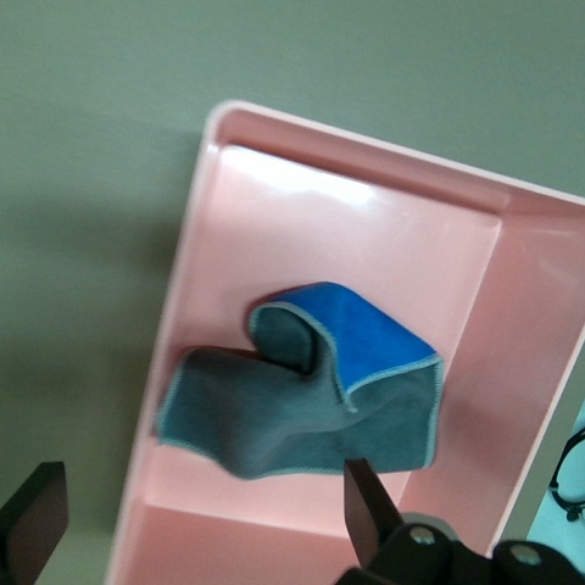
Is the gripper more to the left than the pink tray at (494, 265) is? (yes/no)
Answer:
yes
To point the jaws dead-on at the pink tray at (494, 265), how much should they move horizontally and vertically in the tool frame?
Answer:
208 mm to the right and 59 mm up
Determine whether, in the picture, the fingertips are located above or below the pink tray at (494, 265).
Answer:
below
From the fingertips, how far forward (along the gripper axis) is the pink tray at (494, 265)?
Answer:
around 200 mm
